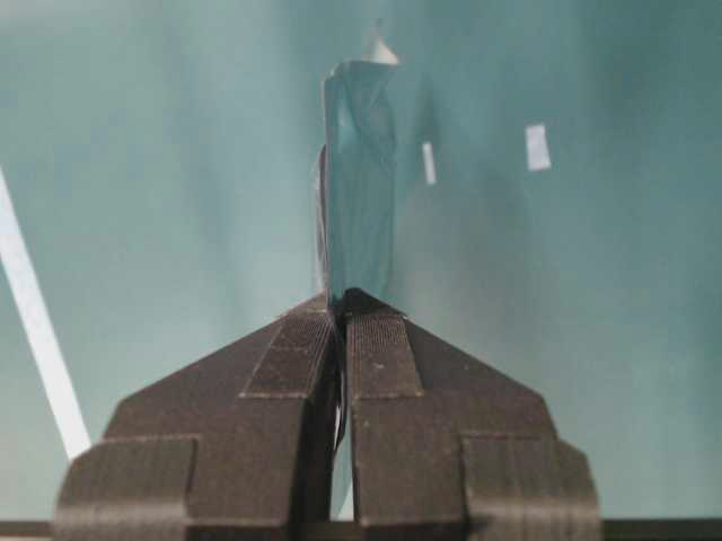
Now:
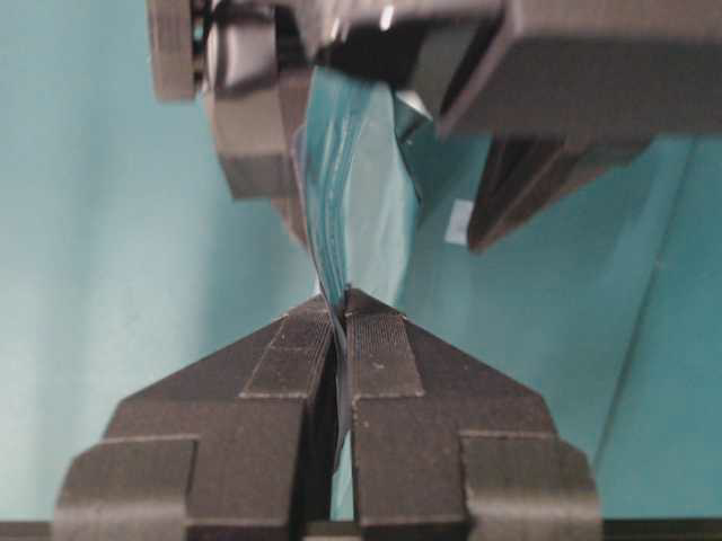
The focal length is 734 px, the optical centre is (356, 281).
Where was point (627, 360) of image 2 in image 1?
out of view
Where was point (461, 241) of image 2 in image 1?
[545, 165]
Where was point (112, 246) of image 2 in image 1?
[249, 266]
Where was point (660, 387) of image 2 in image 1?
out of view
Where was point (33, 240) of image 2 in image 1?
[190, 281]
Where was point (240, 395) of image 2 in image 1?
on the gripper
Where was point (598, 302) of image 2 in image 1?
[704, 180]
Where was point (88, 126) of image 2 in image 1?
[202, 174]
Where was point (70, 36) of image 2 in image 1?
[167, 107]
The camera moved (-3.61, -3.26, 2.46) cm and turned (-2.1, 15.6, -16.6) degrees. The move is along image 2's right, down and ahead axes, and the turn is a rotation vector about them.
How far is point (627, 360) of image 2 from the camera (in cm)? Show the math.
Match in image 1: out of view, so can't triangulate
Estimated depth ≈ 32.5 cm
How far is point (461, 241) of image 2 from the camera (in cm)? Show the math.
Match in image 1: (545, 165)
Lens distortion: small
With the camera's turn undone = (545, 165) rotated by (2.1, -15.6, 16.6) degrees = (372, 171)
Shift in x = 372 - 461 = -89 px
Pixels from centre = 372 - 356 = 16 px
Depth = (focal length · move right - pixels from centre · move ahead) / shift = (734 · (-3.61) - 16 · 2.46) / (-89) = (-2649.74 - 39.36) / (-89) = -2689.1 / (-89) = 30.2 cm
